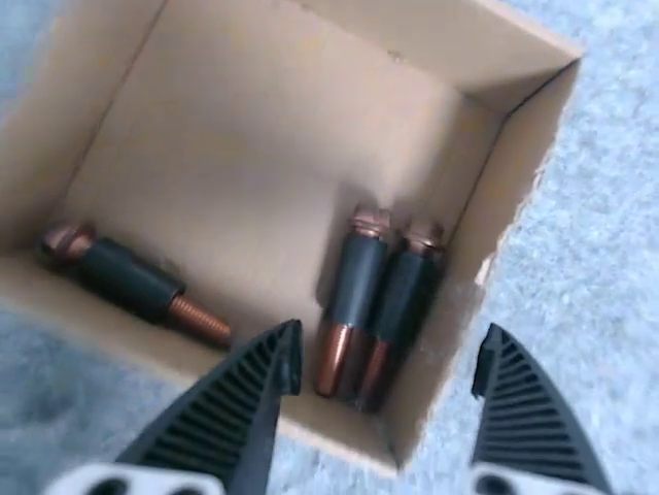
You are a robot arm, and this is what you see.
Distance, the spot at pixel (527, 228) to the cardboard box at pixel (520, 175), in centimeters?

4.9 cm

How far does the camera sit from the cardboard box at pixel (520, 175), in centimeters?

16.1 cm

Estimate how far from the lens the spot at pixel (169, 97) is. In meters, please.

0.189 m

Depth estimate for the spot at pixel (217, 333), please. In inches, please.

7.0 in

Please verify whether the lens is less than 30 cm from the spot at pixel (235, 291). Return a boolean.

True

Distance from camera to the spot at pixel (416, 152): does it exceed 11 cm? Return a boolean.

True

